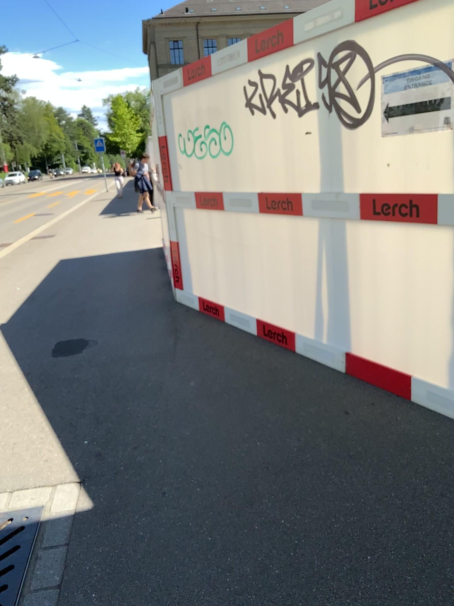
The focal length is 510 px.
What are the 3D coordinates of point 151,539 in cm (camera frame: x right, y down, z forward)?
(-30, 93, 198)

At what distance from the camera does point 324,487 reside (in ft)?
7.13

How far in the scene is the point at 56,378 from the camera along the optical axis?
357 cm

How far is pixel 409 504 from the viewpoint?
79.7 inches

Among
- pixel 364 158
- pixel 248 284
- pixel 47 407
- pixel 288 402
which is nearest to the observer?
pixel 364 158

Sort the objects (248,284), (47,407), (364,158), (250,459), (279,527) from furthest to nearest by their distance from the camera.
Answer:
(248,284) > (47,407) > (364,158) > (250,459) > (279,527)

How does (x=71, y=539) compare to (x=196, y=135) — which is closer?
(x=71, y=539)

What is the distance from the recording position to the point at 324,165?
3004mm

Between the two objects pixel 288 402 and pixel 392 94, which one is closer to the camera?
pixel 392 94

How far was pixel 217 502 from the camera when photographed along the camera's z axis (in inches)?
84.6

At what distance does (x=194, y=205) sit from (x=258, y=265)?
104 cm

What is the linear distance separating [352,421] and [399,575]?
1.01 meters

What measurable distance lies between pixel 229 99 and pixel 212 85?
25 cm

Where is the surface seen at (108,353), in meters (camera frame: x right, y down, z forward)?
(-0.93, 0.40, 3.98)

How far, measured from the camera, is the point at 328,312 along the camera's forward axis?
10.8ft

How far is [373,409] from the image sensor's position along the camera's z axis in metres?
2.75

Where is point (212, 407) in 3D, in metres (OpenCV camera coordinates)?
(-0.09, 0.62, 2.96)

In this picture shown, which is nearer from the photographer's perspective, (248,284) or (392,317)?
(392,317)

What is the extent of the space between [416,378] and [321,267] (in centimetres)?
91

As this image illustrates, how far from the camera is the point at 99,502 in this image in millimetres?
2232

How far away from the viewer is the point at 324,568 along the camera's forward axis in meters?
1.75

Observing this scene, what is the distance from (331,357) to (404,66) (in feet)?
5.81

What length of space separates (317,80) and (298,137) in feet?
1.17
